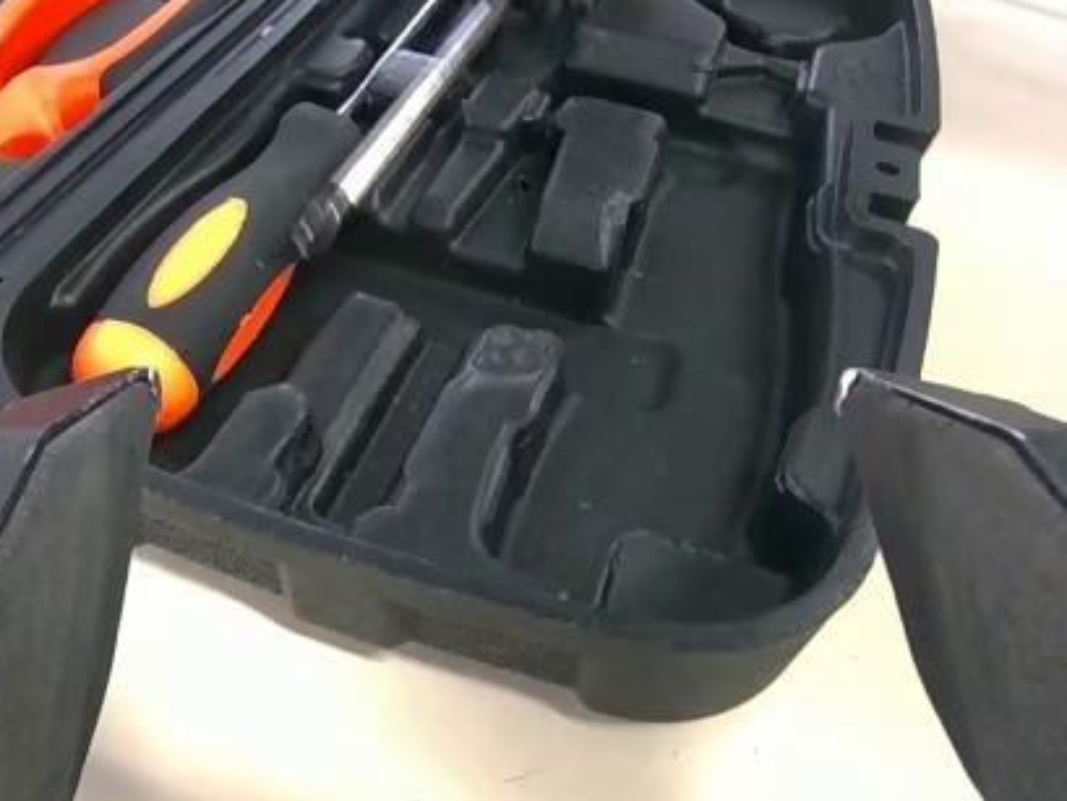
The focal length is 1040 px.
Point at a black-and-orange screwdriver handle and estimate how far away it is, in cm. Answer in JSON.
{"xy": [186, 311], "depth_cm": 16.8}
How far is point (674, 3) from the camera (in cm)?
25.6
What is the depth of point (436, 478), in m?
0.150
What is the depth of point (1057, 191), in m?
0.234
